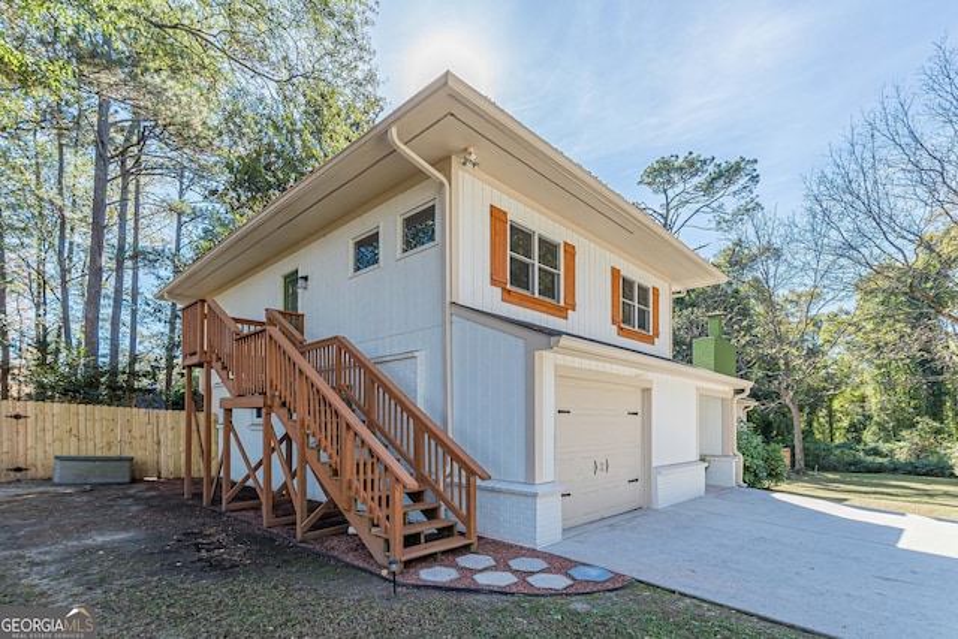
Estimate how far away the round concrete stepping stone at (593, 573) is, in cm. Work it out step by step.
Opposite edges: (567, 572), (613, 575)
Physical span ≈ 41.0 cm
Span in the image = sqrt((613 - 567)^2 + (575 - 572)^2) = 46 px
Focal length ≈ 490 px
Depth = focal length * physical span / span in the image = 490 * 41.0 / 46 = 436.7 cm
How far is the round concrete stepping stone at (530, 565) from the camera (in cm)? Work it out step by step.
Opposite edges: (507, 562), (549, 565)
Physical span ≈ 38.5 cm
Span in the image = sqrt((549 - 507)^2 + (565 - 562)^2) = 42 px
Depth = focal length * physical span / span in the image = 490 * 38.5 / 42 = 449.2 cm
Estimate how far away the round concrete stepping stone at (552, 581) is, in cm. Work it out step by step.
Opposite edges: (526, 579), (572, 583)
Physical span ≈ 39.6 cm
Span in the image = sqrt((572 - 526)^2 + (583 - 579)^2) = 46 px
Depth = focal length * physical span / span in the image = 490 * 39.6 / 46 = 421.8 cm
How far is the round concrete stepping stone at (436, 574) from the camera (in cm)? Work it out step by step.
Opposite edges: (418, 574), (459, 574)
Physical span ≈ 36.0 cm
Span in the image = 459 - 418 = 41 px
Depth = focal length * physical span / span in the image = 490 * 36.0 / 41 = 430.2 cm
